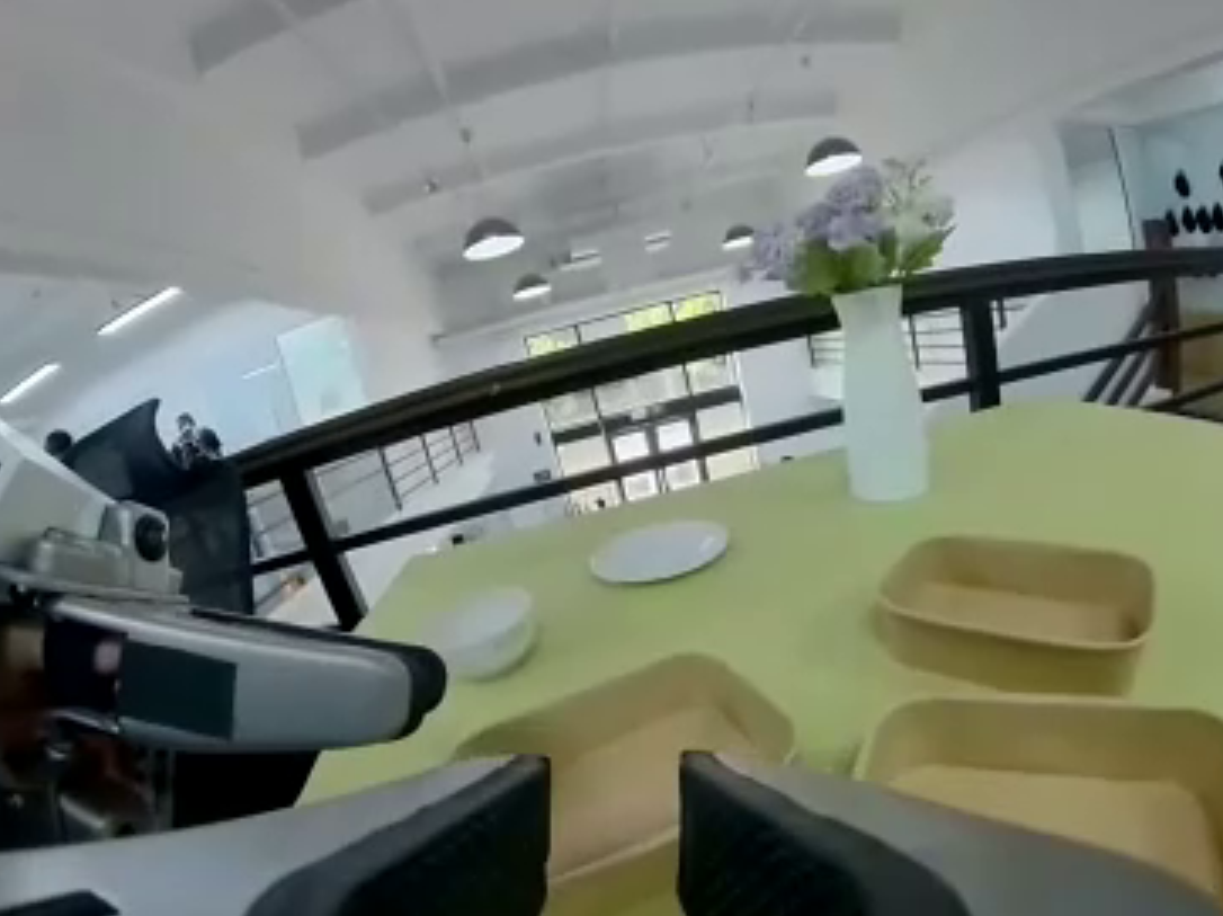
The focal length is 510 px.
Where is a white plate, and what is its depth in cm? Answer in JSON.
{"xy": [667, 549], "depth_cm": 55.6}
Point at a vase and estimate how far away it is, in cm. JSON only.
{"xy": [883, 424], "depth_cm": 52.3}
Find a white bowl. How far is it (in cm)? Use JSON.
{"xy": [488, 633], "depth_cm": 40.7}
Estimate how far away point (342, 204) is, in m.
4.18
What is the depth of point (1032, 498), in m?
0.44
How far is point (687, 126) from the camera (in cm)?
430.4
